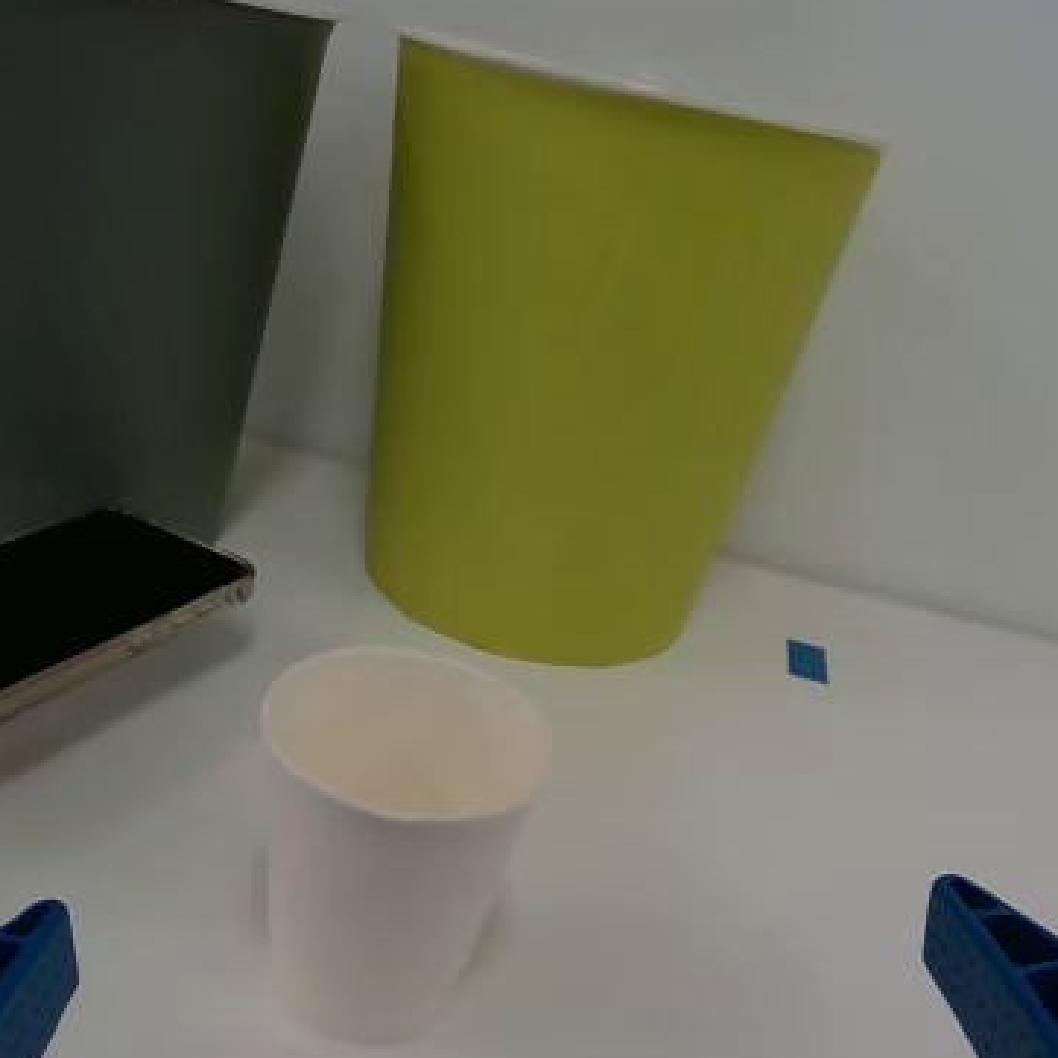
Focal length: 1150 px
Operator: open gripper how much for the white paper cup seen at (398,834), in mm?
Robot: About 60 millimeters
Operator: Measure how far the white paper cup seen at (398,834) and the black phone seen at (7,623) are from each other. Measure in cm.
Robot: About 18 centimeters
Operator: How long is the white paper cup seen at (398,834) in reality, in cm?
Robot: About 10 centimeters
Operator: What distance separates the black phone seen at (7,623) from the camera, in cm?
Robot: About 36 centimeters
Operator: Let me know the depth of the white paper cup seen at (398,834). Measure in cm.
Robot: About 25 centimeters
